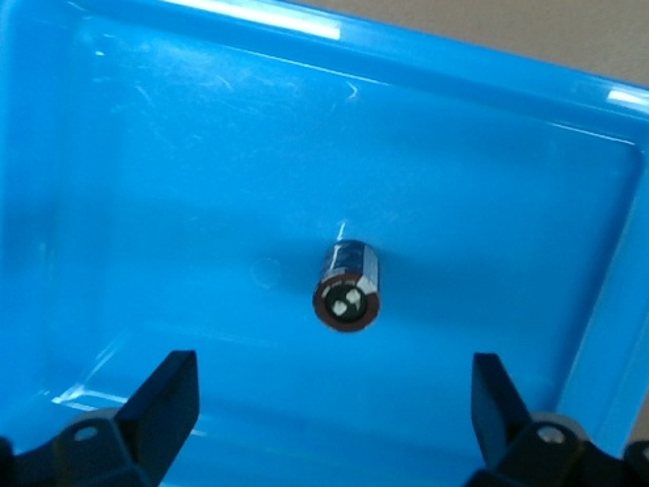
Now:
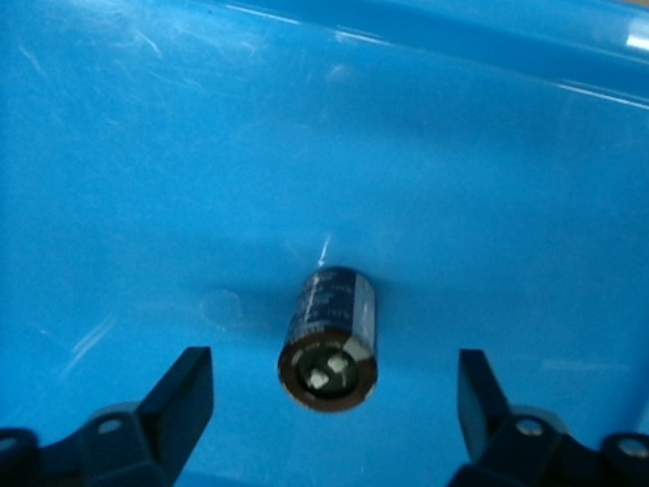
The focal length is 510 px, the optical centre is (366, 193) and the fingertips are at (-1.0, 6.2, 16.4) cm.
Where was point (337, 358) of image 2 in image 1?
[353, 293]
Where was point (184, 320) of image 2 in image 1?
[238, 280]
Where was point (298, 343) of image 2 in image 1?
[327, 281]
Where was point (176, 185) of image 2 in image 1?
[238, 181]
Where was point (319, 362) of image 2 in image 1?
[340, 296]
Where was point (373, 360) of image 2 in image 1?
[376, 296]
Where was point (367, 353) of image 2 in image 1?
[373, 289]
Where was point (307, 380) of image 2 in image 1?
[332, 308]
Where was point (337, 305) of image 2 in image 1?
[352, 259]
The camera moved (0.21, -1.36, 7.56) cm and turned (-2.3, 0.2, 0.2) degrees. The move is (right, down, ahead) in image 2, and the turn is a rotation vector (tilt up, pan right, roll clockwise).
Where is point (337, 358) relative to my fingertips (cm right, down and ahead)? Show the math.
Same point in image 1: (353, 293)
Lens distortion: small
Without the rotation = (353, 293) rotated by (2.3, -0.2, -0.2) degrees = (352, 272)
Disparity in y = 272 − 358 = -86 px
Pixels from centre = 272 − 193 = 79 px
Depth = (focal length × move down − pixels from centre × move ahead) / disparity = (510 × (-1.36) − 79 × 7.56) / (-86) = (-693.6 − 597.24) / (-86) = -1290.84 / (-86) = 15.0 cm
Right of the camera = (x − centre x) × depth / focal length = (337 − 366) × 15.0 / 510 = -0.9 cm
Down from the camera = (y − centre y) × depth / focal length = (358 − 193) × 15.0 / 510 = 4.9 cm
From the fingertips = (right, down, depth) − fingertips = (-0.9, 4.9, 15.0) − (-1.0, 6.2, 16.4) = (0.1, -1.3, -1.4) cm
Between the fingers? maybe
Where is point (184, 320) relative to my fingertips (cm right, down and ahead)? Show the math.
Same point in image 1: (238, 280)
Lens distortion: small
Without the rotation = (238, 280) rotated by (2.3, -0.2, -0.2) degrees = (237, 260)
Disparity in y = 260 − 320 = -60 px
Pixels from centre = 260 − 193 = 67 px
Depth = (focal length × move down − pixels from centre × move ahead) / disparity = (510 × (-1.36) − 67 × 7.56) / (-60) = (-693.6 − 506.52) / (-60) = -1200.12 / (-60) = 20.0 cm
Right of the camera = (x − centre x) × depth / focal length = (184 − 366) × 20.0 / 510 = -7.1 cm
Down from the camera = (y − centre y) × depth / focal length = (320 − 193) × 20.0 / 510 = 5.0 cm
From the fingertips = (right, down, depth) − fingertips = (-7.1, 5.0, 20.0) − (-1.0, 6.2, 16.4) = (-6.1, -1.2, 3.6) cm
Between the fingers? no
